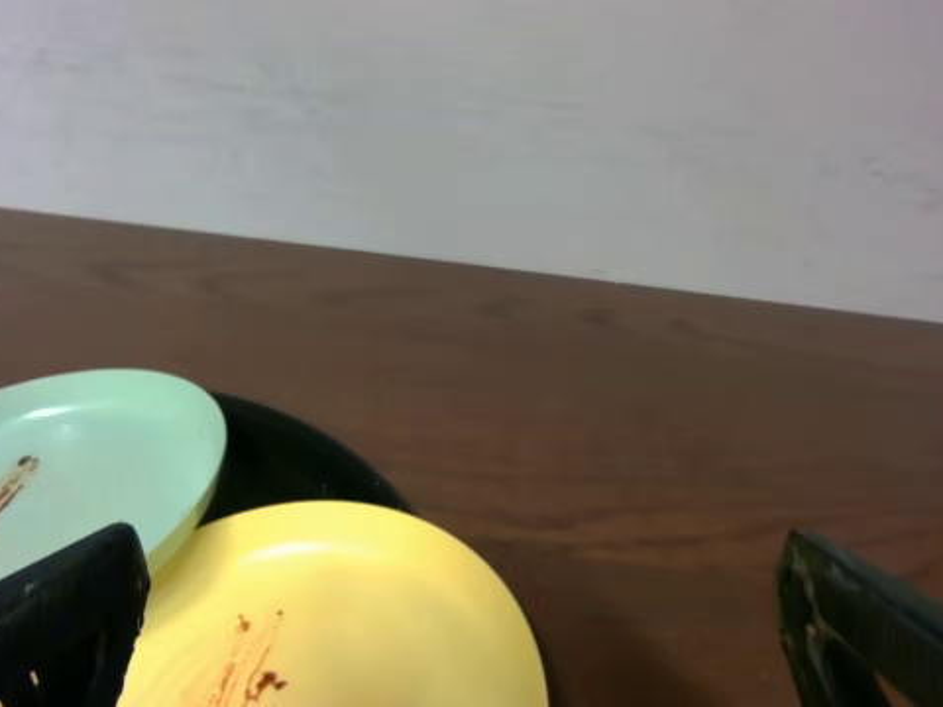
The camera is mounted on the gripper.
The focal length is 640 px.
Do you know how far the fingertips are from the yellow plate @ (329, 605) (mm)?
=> My estimate: 186 mm.
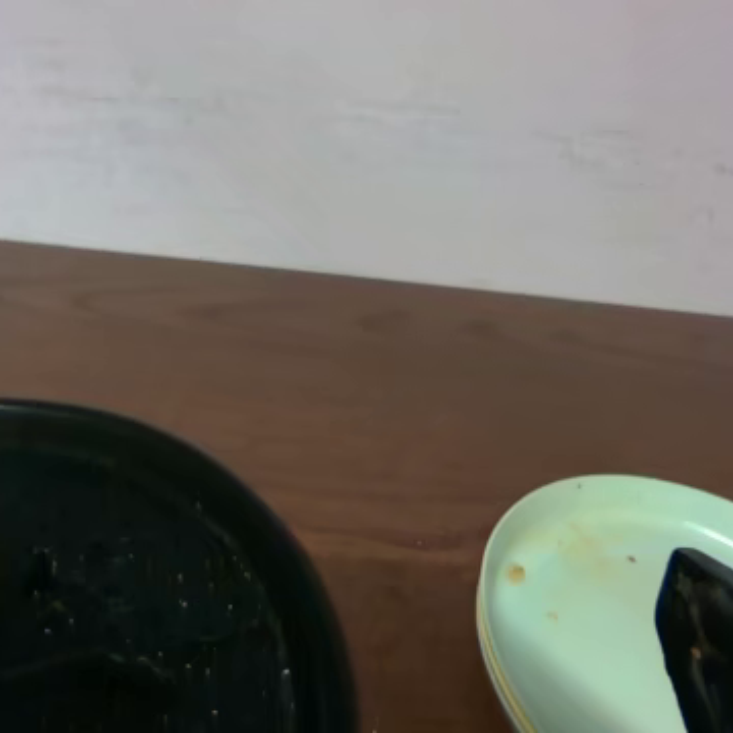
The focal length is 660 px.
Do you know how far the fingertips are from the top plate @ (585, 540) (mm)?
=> My estimate: 265 mm.
